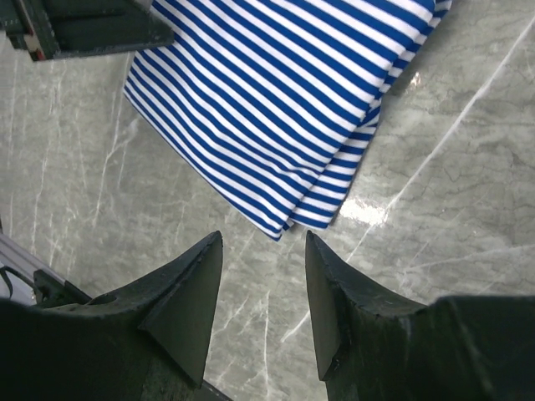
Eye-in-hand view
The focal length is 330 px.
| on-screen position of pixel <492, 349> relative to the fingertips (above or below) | Below. |
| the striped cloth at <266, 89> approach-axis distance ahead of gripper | 11.8 centimeters. |
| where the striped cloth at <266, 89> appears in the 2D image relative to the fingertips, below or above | Above. |
